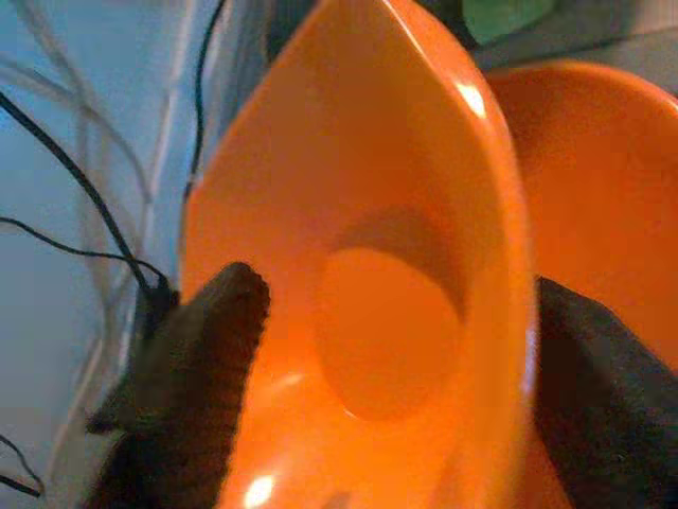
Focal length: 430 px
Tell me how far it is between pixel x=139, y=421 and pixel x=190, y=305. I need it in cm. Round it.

3

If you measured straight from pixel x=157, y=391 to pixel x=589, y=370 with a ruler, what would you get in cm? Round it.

7

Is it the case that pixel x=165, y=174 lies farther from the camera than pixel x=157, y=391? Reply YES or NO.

YES.

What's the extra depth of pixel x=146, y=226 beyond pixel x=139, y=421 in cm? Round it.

38

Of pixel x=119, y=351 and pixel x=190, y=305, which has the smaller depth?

pixel x=190, y=305

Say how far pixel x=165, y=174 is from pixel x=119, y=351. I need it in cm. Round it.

19

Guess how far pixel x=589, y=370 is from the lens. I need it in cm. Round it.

7

